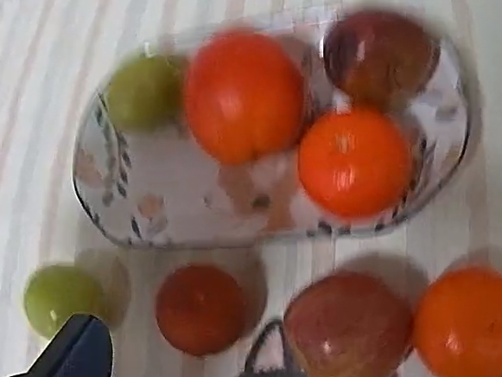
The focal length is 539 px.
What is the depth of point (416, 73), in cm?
30.8
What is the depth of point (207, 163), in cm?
36.1
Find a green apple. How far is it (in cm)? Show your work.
Location: (144, 93)
Edge pixels: (141, 133), (146, 50)
Size in pixels = √((146 - 141)² + (133 - 50)²) = 83 px
Actual size ≈ 5.7 cm
Distance = focal length × actual size / size in pixels = 539 × 5.7 / 83 = 37.0 cm
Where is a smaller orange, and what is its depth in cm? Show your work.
Location: (354, 164)
Edge pixels: (310, 127), (403, 199)
Size in pixels = √((403 - 310)² + (199 - 127)²) = 118 px
Actual size ≈ 6.4 cm
Distance = focal length × actual size / size in pixels = 539 × 6.4 / 118 = 29.2 cm
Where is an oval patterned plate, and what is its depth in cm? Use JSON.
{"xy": [115, 180], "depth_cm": 37.1}
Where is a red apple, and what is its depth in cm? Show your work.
Location: (379, 56)
Edge pixels: (323, 45), (435, 70)
Size in pixels = √((435 - 323)² + (70 - 45)²) = 115 px
Actual size ≈ 6.8 cm
Distance = focal length × actual size / size in pixels = 539 × 6.8 / 115 = 31.9 cm
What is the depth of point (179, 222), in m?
0.343
